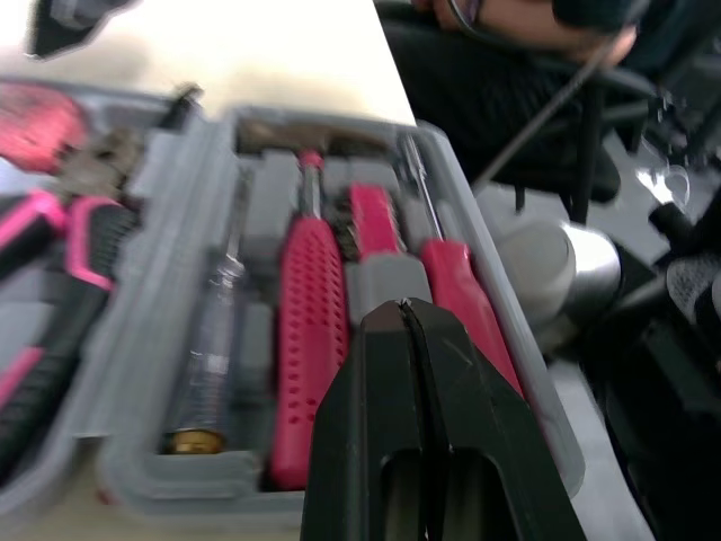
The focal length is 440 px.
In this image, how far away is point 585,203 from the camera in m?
0.861

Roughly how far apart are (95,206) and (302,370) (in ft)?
0.304

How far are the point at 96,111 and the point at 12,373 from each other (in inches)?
5.73

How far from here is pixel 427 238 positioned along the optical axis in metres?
0.180

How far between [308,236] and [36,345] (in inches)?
3.46

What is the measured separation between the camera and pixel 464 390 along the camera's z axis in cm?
6.3

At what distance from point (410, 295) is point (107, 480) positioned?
0.319 feet

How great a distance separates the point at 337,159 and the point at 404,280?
0.286 ft

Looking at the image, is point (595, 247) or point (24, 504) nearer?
point (24, 504)

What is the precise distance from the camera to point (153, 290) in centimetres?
13.1

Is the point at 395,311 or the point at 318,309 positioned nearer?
the point at 395,311

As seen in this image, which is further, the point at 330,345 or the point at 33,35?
the point at 33,35

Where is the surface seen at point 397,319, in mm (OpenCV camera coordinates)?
(6, 8, 79)

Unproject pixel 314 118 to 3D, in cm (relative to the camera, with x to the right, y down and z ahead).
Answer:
(-2.6, -7.9, 22.6)

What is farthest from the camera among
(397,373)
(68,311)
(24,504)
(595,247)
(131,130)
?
(595,247)

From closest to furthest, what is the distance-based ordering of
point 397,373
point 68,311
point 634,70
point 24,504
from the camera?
point 397,373 < point 24,504 < point 68,311 < point 634,70

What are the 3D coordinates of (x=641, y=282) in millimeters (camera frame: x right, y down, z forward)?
(192, 6, 306)

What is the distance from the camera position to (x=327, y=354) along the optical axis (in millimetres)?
129

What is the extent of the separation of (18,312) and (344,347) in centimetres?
9.5

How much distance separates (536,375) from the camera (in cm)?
13.8

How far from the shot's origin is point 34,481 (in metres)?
0.095

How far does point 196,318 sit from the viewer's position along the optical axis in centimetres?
13.3

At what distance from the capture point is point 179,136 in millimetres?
194
